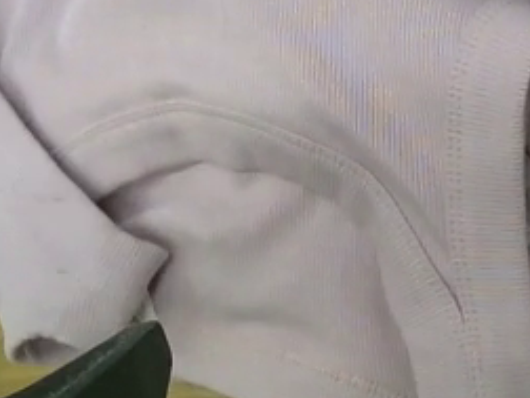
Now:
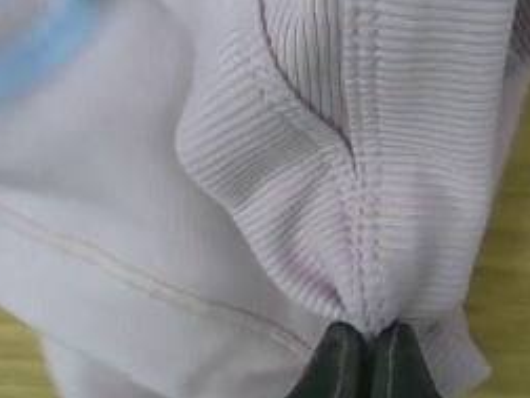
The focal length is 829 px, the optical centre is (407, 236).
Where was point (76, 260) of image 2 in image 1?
[287, 363]
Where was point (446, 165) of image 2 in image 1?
[495, 284]
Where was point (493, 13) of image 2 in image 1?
[513, 201]
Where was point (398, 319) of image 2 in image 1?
moved
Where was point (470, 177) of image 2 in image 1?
[509, 292]
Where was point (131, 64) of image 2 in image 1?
[327, 244]
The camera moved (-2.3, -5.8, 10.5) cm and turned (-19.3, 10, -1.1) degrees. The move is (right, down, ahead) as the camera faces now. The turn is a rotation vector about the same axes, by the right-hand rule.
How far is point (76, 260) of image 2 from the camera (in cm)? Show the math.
Match in image 1: (287, 363)
Lens distortion: small
Without the rotation = (287, 363) rotated by (19.3, -10, 1.1) degrees = (131, 76)
Parallax in y = 76 - 260 = -184 px
Pixels from centre = 76 - 236 = -160 px
Depth = (focal length * move down - pixels from centre * move ahead) / parallax = (829 * (-5.8) - (-160) * 10.5) / (-184) = (-4808.2 - (-1680)) / (-184) = -3128.2 / (-184) = 17.0 cm
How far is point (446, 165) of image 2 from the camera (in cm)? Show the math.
Match in image 1: (495, 284)
Lens distortion: small
Without the rotation = (495, 284) rotated by (19.3, -10, 1.1) degrees = (351, -2)
Parallax in y = -2 - 165 = -167 px
Pixels from centre = -2 - 236 = -238 px
Depth = (focal length * move down - pixels from centre * move ahead) / parallax = (829 * (-5.8) - (-238) * 10.5) / (-167) = (-4808.2 - (-2499)) / (-167) = -2309.2 / (-167) = 13.8 cm
